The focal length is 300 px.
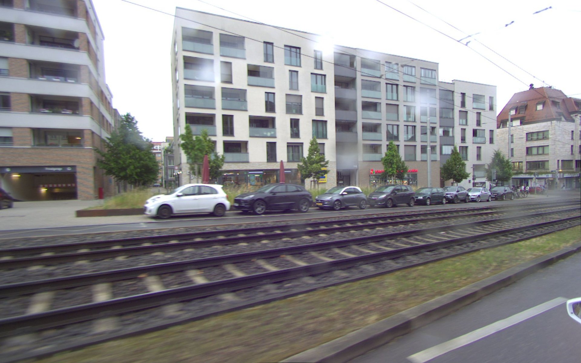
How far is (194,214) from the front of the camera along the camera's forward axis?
45.7ft

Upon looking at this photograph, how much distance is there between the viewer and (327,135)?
1546 inches

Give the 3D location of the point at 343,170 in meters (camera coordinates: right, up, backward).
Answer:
(7.59, 1.89, -44.95)

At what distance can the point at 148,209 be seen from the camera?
12.8 metres

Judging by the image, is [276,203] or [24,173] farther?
[24,173]

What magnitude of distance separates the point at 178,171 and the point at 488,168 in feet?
140

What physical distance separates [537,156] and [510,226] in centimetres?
7245

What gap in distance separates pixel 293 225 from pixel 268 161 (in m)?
25.8

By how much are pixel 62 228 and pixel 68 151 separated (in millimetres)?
22620

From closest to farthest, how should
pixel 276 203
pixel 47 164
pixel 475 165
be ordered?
1. pixel 276 203
2. pixel 47 164
3. pixel 475 165

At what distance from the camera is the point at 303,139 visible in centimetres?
3775

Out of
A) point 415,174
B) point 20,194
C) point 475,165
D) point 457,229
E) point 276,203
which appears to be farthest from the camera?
point 475,165

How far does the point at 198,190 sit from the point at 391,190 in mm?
13646

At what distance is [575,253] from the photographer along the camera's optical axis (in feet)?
22.6

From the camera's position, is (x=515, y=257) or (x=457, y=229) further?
(x=457, y=229)

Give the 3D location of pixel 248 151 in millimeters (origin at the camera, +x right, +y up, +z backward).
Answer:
(-5173, 3640, -34719)

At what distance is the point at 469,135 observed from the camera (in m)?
51.3

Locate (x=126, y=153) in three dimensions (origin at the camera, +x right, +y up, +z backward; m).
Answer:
(-16.45, 2.89, -29.50)

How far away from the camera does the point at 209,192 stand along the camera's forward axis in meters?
15.0

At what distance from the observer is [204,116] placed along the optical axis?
36.3m

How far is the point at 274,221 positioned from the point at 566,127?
84250mm

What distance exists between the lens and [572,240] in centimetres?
776

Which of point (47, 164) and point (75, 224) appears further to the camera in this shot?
point (47, 164)
